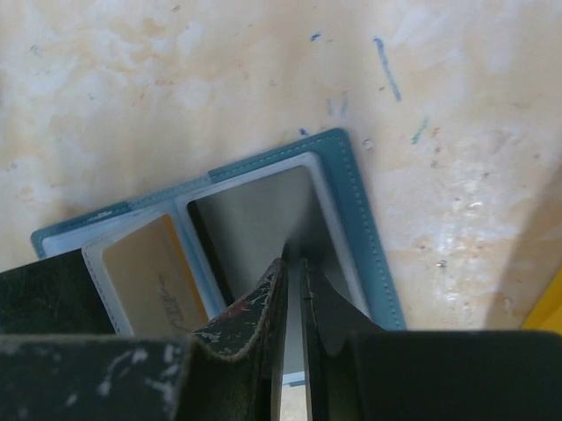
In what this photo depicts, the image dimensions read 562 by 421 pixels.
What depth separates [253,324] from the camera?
0.273 feet

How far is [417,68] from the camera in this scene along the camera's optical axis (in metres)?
0.134

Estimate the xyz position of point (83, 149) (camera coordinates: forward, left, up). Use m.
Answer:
(0.176, 0.088, 0.027)

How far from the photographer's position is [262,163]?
6.04 inches

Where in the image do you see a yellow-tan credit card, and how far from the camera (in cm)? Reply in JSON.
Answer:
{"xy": [152, 272], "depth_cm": 15.4}

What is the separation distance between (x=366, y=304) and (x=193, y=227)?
81mm

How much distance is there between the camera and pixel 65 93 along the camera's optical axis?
0.171m

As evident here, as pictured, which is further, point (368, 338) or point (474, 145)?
point (474, 145)

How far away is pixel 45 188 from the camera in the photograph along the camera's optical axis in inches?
7.31

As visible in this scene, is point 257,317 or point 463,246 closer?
point 257,317

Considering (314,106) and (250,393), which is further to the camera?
(314,106)

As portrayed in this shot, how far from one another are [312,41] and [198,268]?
0.106m

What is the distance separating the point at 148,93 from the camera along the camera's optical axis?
16.2cm

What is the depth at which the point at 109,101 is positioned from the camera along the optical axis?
167 millimetres

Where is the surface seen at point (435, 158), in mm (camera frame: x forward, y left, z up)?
(140, -58, 20)

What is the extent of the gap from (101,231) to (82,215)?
1.5 cm

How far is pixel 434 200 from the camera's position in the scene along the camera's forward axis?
14.3cm

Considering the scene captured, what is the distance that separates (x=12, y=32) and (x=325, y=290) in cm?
17.5
